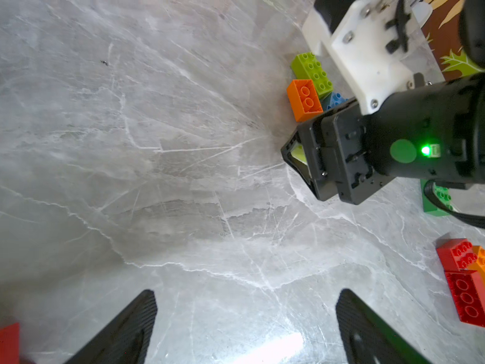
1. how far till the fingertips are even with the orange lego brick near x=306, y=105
~228 millimeters
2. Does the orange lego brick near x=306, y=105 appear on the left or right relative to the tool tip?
right
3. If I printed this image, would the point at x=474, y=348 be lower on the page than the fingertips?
yes
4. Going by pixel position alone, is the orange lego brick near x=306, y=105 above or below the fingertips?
above
